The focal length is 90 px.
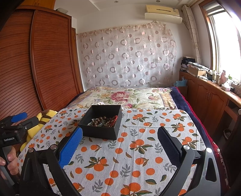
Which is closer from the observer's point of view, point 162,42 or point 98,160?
point 98,160

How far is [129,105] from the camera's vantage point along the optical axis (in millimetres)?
1007

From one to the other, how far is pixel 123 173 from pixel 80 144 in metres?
0.170

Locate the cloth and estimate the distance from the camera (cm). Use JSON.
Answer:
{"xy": [135, 151], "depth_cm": 23.2}

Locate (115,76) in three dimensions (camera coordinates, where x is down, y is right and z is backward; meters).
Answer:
(-0.587, -0.098, -2.149)

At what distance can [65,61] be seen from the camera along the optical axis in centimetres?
106.0

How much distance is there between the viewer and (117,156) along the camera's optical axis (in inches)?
8.76

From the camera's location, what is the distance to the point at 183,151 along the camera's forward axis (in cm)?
5.8

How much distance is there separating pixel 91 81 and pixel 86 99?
4.225 feet

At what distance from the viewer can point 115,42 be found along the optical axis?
1.784 meters

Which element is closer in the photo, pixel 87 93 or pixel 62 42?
pixel 62 42

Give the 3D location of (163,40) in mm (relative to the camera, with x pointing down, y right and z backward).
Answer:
(-1340, 947, -1558)

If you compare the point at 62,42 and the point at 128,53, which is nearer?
the point at 62,42

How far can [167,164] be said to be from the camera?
0.174m

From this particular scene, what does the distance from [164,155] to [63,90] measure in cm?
127.4

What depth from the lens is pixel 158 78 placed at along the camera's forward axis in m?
1.955

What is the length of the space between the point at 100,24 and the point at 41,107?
7.055ft

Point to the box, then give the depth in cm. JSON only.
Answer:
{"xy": [101, 133], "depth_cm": 26.8}

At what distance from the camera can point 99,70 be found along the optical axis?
7.037 feet
